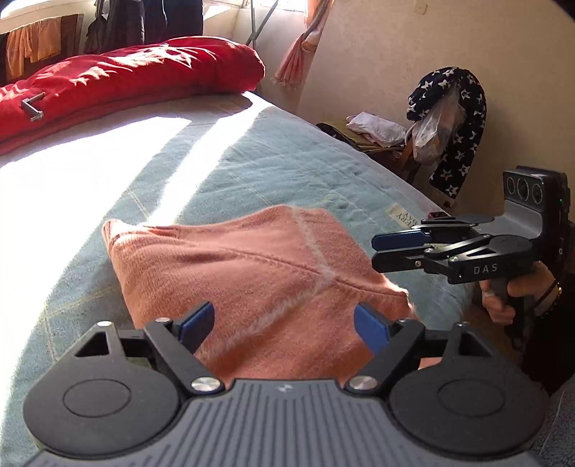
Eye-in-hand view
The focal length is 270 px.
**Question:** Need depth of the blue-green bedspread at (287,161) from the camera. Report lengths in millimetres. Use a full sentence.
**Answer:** In this image, the depth of the blue-green bedspread at (287,161) is roughly 525 millimetres.

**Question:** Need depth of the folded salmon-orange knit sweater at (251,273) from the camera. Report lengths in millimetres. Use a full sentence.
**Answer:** In this image, the depth of the folded salmon-orange knit sweater at (251,273) is roughly 226 millimetres.

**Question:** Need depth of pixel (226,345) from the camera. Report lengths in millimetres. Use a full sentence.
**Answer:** In this image, the depth of pixel (226,345) is roughly 173 millimetres.

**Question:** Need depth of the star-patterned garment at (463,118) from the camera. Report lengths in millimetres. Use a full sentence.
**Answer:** In this image, the depth of the star-patterned garment at (463,118) is roughly 857 millimetres.

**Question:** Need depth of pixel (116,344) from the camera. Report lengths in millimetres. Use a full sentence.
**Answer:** In this image, the depth of pixel (116,344) is roughly 68 millimetres.

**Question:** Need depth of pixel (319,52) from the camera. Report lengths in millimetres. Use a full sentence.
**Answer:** In this image, the depth of pixel (319,52) is roughly 1555 millimetres.

